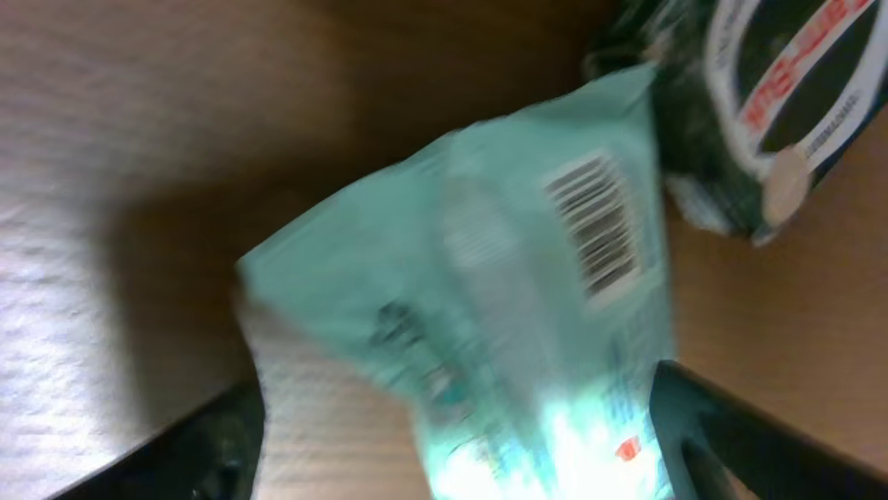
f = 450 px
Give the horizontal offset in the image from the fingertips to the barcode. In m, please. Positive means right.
0.03
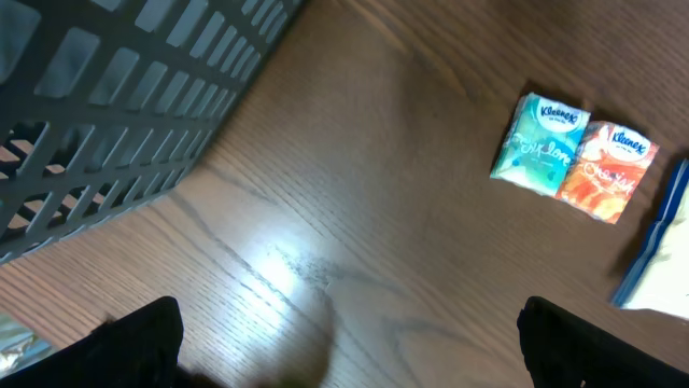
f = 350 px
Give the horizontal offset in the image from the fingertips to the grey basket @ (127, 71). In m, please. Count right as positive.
-0.10
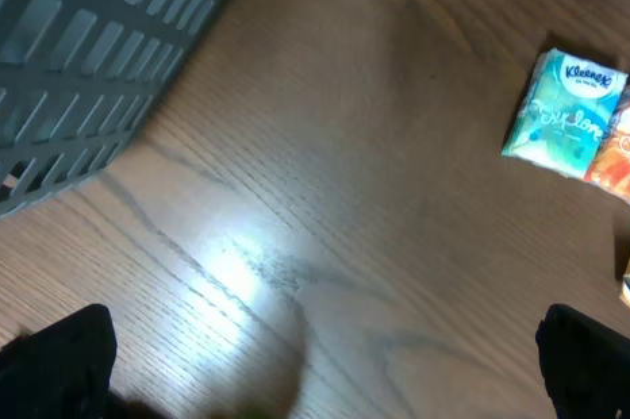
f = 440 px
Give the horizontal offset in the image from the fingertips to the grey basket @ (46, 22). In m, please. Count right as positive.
-0.10
